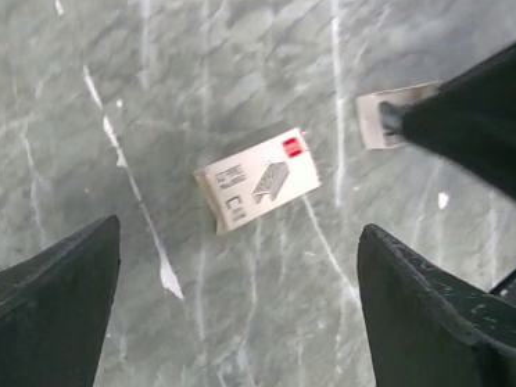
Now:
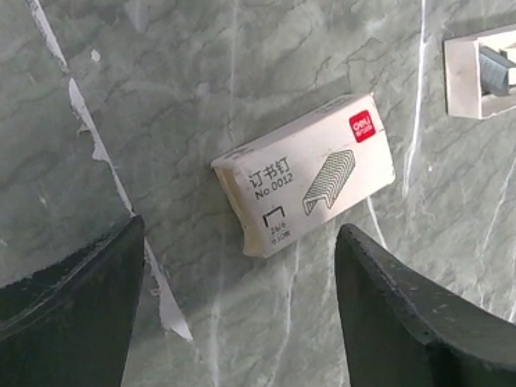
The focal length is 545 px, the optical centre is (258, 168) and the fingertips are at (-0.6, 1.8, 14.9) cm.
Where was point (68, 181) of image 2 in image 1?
[102, 179]
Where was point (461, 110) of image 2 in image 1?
[370, 143]
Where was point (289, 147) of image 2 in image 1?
[242, 158]
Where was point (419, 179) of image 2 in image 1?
[348, 195]
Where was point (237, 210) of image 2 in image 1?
[211, 204]
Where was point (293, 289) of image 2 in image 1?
[256, 269]
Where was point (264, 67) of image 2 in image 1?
[226, 112]
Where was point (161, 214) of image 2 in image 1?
[161, 205]
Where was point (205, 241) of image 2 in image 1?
[191, 227]
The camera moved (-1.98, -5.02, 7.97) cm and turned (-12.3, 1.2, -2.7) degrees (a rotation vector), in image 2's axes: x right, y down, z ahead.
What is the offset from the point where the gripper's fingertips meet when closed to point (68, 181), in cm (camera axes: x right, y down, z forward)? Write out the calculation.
In image 1: (102, 179)
Lens distortion: small
Corrected for the turn = (102, 179) rotated by (12.3, -1.2, 2.7) degrees = (89, 52)
Parallax in y = 52 - 181 = -129 px
Pixels from centre = 52 - 168 = -116 px
Depth = (focal length · move down - pixels from centre · move ahead) / parallax = (545 · (-5.02) - (-116) · 7.97) / (-129) = (-2735.9 - (-924.52)) / (-129) = -1811.38 / (-129) = 14.0 cm
Right of the camera = (x - centre x) · depth / focal length = (68 - 258) · 14.0 / 545 = -4.9 cm
Down from the camera = (y - centre y) · depth / focal length = (181 - 168) · 14.0 / 545 = 0.3 cm
Offset = (right, down, depth) - fingertips = (-4.9, 0.3, 14.0) - (-0.6, 1.8, 14.9) = (-4.3, -1.5, -0.9) cm
Between the fingers? maybe
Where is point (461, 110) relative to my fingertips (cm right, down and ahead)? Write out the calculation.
In image 1: (370, 143)
Lens distortion: small
Corrected for the turn = (370, 143) rotated by (12.3, -1.2, 2.7) degrees = (365, 28)
Parallax in x = 365 - 461 = -96 px
Pixels from centre = 365 - 258 = 107 px
Depth = (focal length · move right - pixels from centre · move ahead) / parallax = (545 · (-1.98) - 107 · 7.97) / (-96) = (-1079.1 - 852.79) / (-96) = -1931.89 / (-96) = 20.1 cm
Right of the camera = (x - centre x) · depth / focal length = (461 - 258) · 20.1 / 545 = 7.5 cm
Down from the camera = (y - centre y) · depth / focal length = (110 - 168) · 20.1 / 545 = -2.1 cm
Offset = (right, down, depth) - fingertips = (7.5, -2.1, 20.1) - (-0.6, 1.8, 14.9) = (8.1, -3.9, 5.2) cm
Between the fingers? no
